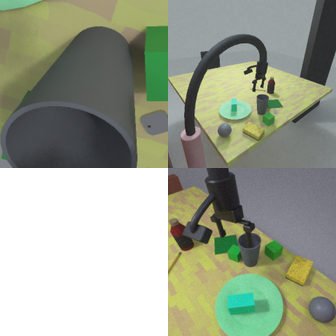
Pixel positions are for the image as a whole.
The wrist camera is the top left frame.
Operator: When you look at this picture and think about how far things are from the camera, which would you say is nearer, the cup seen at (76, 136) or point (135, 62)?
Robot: That would be the cup seen at (76, 136).
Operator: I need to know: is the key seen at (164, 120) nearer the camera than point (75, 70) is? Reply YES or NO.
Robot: NO
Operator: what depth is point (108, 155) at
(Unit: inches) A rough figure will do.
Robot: 8 inches or so.
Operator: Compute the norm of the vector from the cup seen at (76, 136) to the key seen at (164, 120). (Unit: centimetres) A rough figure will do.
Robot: 10 centimetres or so.
